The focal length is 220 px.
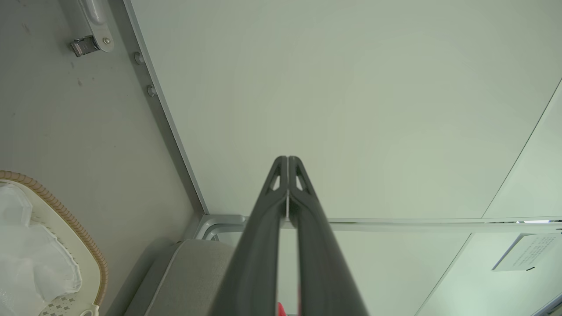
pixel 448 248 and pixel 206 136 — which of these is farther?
pixel 448 248

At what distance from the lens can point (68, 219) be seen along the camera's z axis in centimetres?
30.6

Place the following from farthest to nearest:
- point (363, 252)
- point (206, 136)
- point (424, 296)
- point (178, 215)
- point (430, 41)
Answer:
point (424, 296) → point (363, 252) → point (178, 215) → point (206, 136) → point (430, 41)

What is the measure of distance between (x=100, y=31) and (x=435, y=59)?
759mm

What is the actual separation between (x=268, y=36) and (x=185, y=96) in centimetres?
30.4

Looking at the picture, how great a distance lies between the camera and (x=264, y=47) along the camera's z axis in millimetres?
541

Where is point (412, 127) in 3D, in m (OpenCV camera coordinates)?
(0.371, -0.063, 0.597)

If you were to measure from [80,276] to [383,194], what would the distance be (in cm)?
82.9

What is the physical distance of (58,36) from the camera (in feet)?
1.345

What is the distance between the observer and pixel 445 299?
1.046 metres

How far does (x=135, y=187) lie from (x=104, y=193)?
9.8cm

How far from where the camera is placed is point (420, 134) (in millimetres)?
603

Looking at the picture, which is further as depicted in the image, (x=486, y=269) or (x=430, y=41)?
(x=486, y=269)

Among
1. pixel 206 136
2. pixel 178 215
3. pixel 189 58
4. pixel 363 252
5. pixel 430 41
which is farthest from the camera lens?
pixel 363 252

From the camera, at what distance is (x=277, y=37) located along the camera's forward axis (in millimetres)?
526

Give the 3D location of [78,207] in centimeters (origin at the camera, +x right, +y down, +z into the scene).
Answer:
(-45.1, 12.9, 45.0)

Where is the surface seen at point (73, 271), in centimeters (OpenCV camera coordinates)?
(-37.2, 21.8, 35.3)

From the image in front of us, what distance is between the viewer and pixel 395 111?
0.579 m

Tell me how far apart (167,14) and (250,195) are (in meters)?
0.624

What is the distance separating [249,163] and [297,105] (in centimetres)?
26.8

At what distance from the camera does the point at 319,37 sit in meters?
0.515

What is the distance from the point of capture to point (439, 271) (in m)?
0.941

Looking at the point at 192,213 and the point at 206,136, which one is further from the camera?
the point at 192,213
